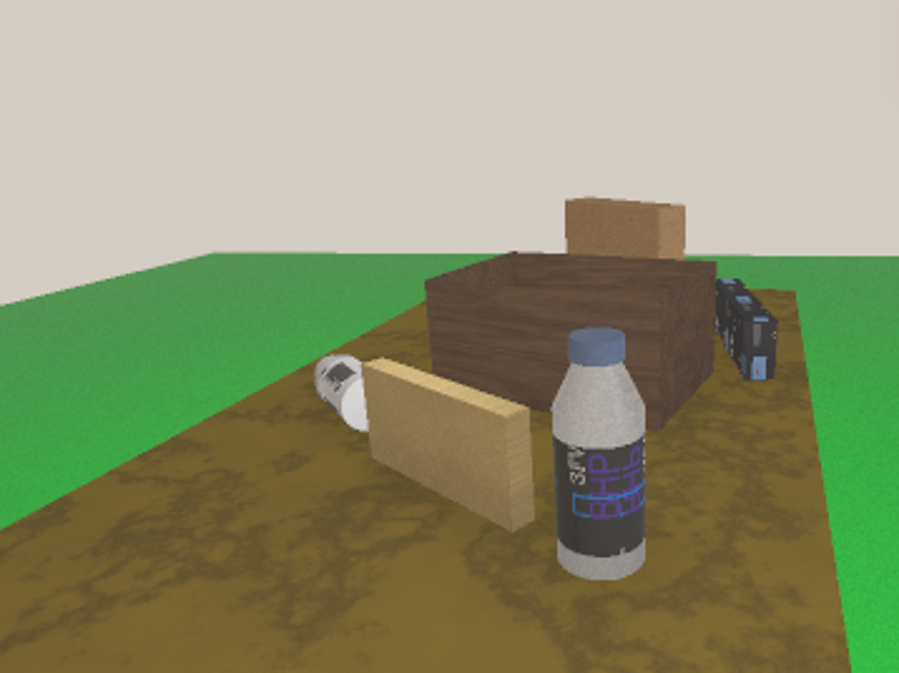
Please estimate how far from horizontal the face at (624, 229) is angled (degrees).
90 degrees
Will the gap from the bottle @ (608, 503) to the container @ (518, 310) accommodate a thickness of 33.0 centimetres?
no
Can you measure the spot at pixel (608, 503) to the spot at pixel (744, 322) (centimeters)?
35.1 centimetres
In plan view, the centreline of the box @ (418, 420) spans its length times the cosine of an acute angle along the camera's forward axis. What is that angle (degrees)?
37 degrees
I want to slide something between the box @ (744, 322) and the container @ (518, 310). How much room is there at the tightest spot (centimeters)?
2.5 centimetres
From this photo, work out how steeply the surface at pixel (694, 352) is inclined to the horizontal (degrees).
90 degrees
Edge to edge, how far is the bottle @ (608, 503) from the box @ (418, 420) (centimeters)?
3.0 centimetres
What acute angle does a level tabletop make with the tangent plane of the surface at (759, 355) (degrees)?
90 degrees
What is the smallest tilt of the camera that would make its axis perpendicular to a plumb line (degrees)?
16 degrees
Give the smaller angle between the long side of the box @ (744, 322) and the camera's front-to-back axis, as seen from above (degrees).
13 degrees
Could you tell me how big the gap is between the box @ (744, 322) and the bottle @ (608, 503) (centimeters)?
29.8 centimetres
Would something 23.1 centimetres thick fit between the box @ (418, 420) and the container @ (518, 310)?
no
